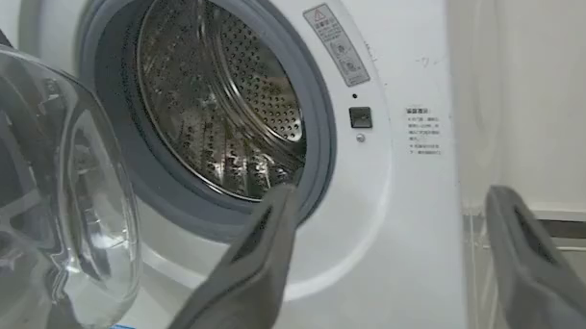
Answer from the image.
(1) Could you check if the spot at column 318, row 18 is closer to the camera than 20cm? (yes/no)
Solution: no
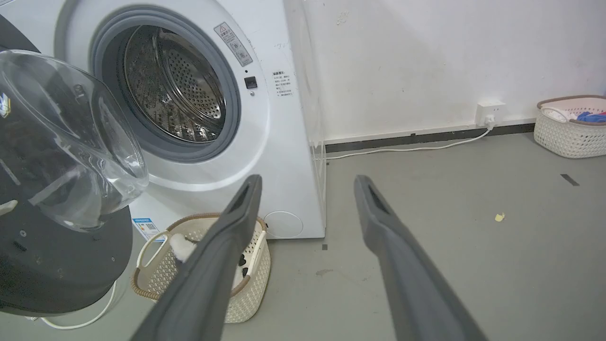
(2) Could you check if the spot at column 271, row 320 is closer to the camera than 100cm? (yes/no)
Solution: yes
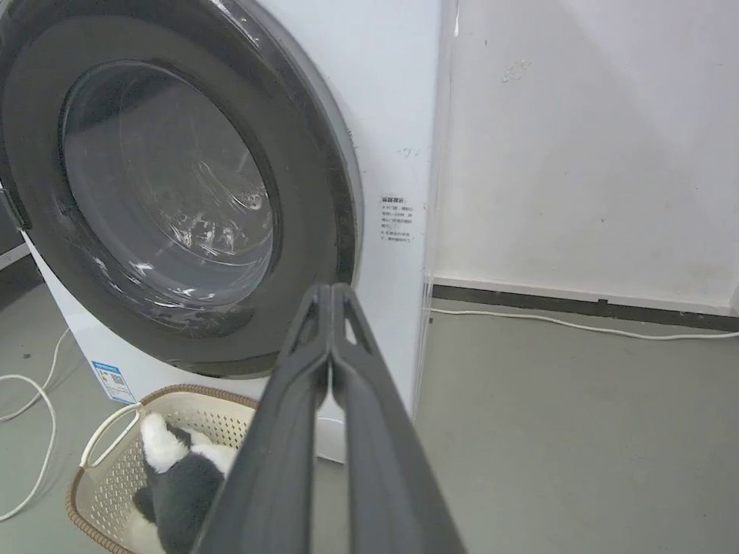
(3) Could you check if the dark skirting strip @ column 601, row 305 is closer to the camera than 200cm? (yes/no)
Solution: yes
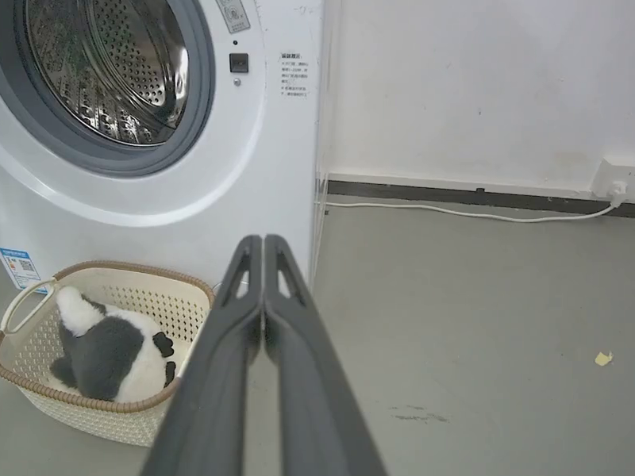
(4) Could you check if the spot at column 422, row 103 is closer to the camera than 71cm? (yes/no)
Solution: no
